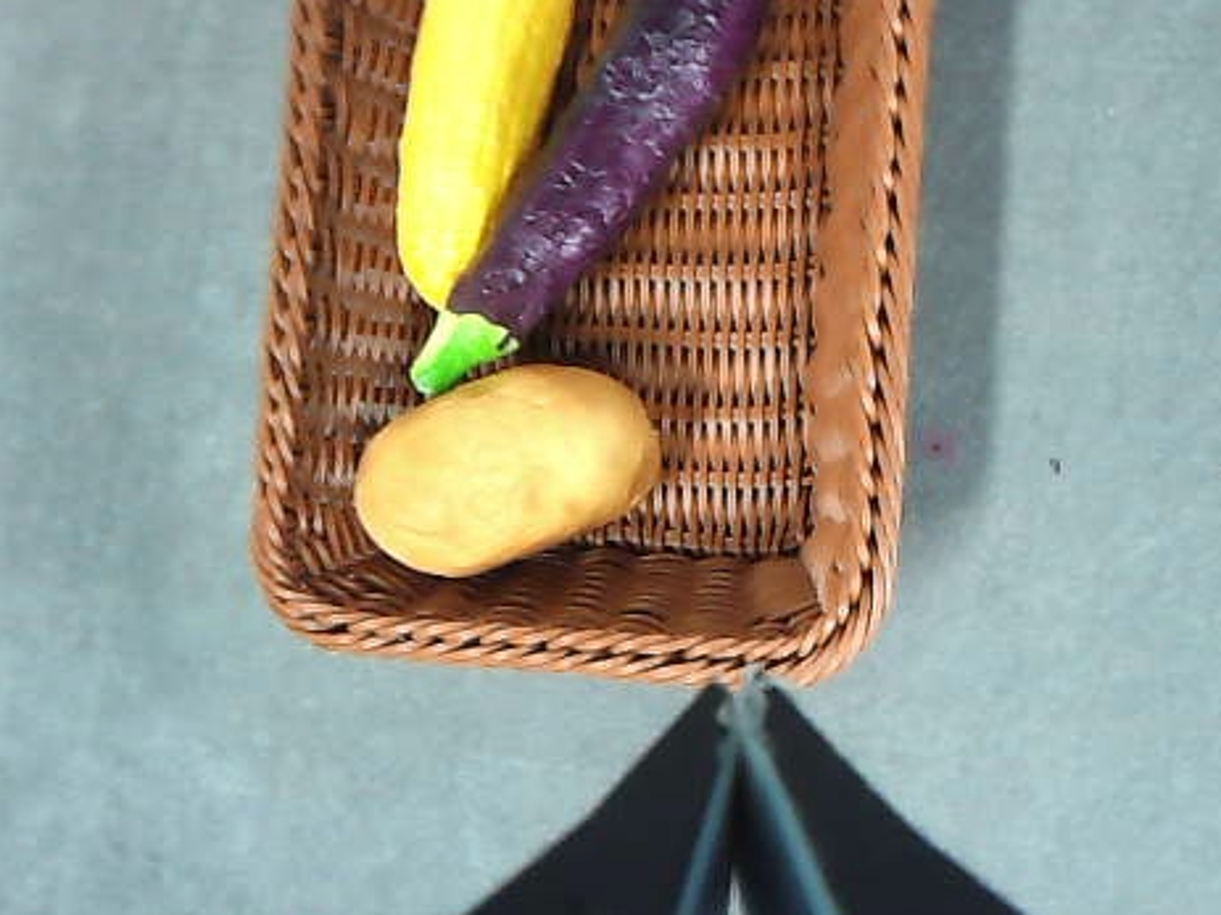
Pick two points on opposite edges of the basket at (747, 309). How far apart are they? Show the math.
Real size ~ 19.0 cm
Edge pixels: (278, 234), (910, 273)
Size in pixels = sqrt((910 - 278)**2 + (273 - 234)**2) = 633 px
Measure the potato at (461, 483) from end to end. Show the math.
Real size ~ 8.7 cm
Edge pixels: (362, 523), (641, 411)
Size in pixels = sqrt((641 - 362)**2 + (523 - 411)**2) = 301 px
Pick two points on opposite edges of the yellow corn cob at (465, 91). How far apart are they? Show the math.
Real size ~ 4.0 cm
Edge pixels: (413, 82), (543, 105)
Size in pixels = sqrt((543 - 413)**2 + (105 - 82)**2) = 132 px
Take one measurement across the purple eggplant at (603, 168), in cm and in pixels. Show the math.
Real size ~ 3.4 cm
Edge pixels: (552, 137), (651, 198)
Size in pixels = sqrt((651 - 552)**2 + (198 - 137)**2) = 116 px
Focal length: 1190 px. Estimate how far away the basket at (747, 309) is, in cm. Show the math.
Distance = focal length * real size / size in pixels = 1190 * 19.0 / 633 = 35.7 cm
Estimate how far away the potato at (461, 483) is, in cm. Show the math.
Distance = focal length * real size / size in pixels = 1190 * 8.7 / 301 = 34.4 cm
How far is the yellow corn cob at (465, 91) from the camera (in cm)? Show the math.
Distance = focal length * real size / size in pixels = 1190 * 4.0 / 132 = 36.1 cm
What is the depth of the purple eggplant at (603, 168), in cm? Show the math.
Distance = focal length * real size / size in pixels = 1190 * 3.4 / 116 = 34.9 cm
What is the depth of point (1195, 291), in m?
0.367
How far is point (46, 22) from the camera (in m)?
0.462
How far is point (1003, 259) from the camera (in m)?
0.380
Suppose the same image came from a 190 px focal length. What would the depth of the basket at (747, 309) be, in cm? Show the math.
Distance = focal length * real size / size in pixels = 190 * 19.0 / 633 = 5.7 cm
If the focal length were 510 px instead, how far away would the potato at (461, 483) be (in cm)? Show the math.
Distance = focal length * real size / size in pixels = 510 * 8.7 / 301 = 14.7 cm
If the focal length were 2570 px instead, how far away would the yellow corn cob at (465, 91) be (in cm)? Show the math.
Distance = focal length * real size / size in pixels = 2570 * 4.0 / 132 = 77.9 cm
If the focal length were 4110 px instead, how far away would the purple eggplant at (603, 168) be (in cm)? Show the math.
Distance = focal length * real size / size in pixels = 4110 * 3.4 / 116 = 120.5 cm
